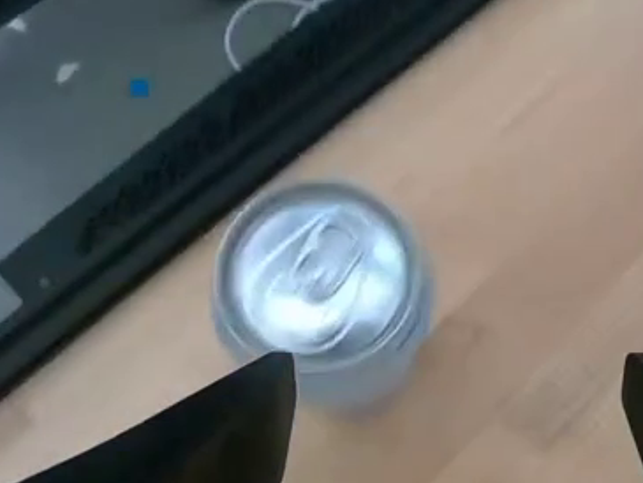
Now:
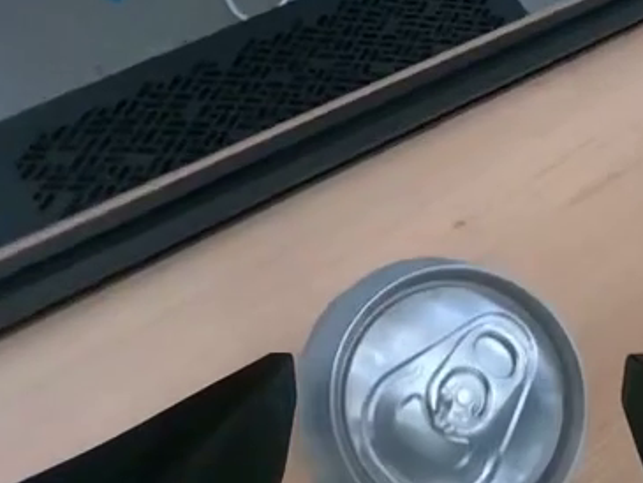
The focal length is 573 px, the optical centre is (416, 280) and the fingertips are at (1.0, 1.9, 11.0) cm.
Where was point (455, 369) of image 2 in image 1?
[307, 255]
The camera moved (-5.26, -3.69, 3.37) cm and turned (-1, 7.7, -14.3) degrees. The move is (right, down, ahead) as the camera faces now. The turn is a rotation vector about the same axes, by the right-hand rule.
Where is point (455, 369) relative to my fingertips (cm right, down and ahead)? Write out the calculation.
Match in image 1: (307, 255)
Lens distortion: small
With the camera's turn undone = (307, 255) rotated by (1, -7.7, 14.3) degrees = (237, 207)
Parallax in x = 237 - 455 = -218 px
Pixels from centre = 237 - 416 = -179 px
Depth = (focal length * move right - pixels from centre * move ahead) / parallax = (573 * (-5.26) - (-179) * 3.37) / (-218) = (-3013.98 - (-603.23)) / (-218) = -2410.75 / (-218) = 11.1 cm
Right of the camera = (x - centre x) * depth / focal length = (455 - 416) * 11.1 / 573 = 0.8 cm
Down from the camera = (y - centre y) * depth / focal length = (369 - 280) * 11.1 / 573 = 1.7 cm
Offset = (right, down, depth) - fingertips = (0.8, 1.7, 11.1) - (1.0, 1.9, 11.0) = (-0.2, -0.2, 0.1) cm
Between the fingers? yes
